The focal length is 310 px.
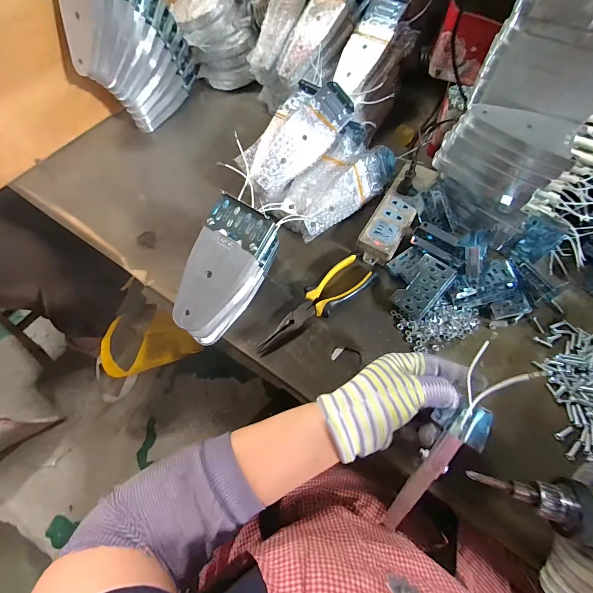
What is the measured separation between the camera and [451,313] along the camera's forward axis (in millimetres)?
406

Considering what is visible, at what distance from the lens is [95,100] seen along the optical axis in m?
0.545

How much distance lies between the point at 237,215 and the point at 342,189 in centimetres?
17.6

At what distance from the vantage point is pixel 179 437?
104.6 centimetres

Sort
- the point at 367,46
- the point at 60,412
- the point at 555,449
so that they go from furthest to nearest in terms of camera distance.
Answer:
the point at 60,412, the point at 367,46, the point at 555,449

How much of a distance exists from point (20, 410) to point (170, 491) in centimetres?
121.8

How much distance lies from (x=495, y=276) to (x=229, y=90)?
0.583 m

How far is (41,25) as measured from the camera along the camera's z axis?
439 millimetres

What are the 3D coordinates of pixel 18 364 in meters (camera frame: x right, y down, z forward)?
(-1.035, 0.253, 1.147)

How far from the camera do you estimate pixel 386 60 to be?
0.481 m

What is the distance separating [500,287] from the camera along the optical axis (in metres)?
0.405

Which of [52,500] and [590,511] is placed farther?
[52,500]

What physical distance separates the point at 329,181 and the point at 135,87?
1.226ft

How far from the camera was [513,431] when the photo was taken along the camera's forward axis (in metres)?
0.348

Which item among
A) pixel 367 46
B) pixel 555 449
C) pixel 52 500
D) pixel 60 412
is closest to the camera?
pixel 555 449

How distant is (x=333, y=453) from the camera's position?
0.859 ft

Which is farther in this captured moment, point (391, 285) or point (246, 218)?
point (391, 285)

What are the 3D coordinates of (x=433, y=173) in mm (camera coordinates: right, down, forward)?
(206, -186, 463)

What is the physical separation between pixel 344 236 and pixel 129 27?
443mm

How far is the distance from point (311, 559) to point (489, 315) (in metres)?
0.353

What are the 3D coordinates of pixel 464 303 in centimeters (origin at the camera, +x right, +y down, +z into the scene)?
(22.6, 1.0, 41.6)

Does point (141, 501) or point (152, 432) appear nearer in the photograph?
point (141, 501)

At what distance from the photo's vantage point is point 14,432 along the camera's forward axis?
3.225 ft
